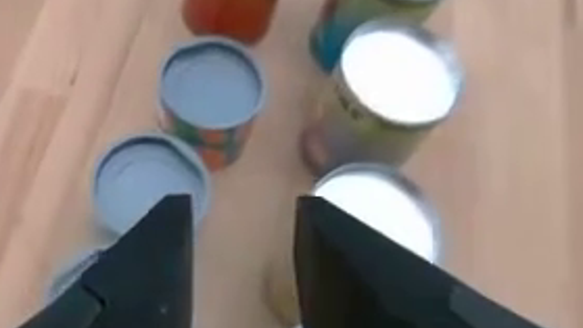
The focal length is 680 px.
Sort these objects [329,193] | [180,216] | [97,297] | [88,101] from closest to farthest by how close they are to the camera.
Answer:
[97,297], [180,216], [329,193], [88,101]

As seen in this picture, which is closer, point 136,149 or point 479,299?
point 479,299

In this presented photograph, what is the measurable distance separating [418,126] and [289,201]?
104 millimetres

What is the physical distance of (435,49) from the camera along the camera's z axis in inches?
15.42

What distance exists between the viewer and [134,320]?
0.065 metres

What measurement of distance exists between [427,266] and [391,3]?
345 millimetres

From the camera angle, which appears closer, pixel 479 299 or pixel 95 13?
pixel 479 299

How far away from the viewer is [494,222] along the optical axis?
1.703 feet

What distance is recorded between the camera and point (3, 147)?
0.452 m

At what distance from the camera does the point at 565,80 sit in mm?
595

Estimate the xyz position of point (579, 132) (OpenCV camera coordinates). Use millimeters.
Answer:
(224, -26, 573)

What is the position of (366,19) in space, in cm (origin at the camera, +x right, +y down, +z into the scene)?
(4.5, -9.0, 42.7)

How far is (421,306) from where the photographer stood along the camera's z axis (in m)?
0.073

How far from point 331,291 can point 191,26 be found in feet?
1.351

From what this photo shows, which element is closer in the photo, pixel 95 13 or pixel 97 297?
pixel 97 297

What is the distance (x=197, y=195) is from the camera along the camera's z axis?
0.364 metres

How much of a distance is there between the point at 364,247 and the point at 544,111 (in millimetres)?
526

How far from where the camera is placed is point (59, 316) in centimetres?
6.5

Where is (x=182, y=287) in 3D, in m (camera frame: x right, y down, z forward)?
(-0.015, 0.016, 0.090)

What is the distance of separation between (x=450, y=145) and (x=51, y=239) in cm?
30.5

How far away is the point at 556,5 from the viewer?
633mm

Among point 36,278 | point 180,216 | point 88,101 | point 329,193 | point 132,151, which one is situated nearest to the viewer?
point 180,216

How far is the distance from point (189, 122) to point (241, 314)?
11.5cm
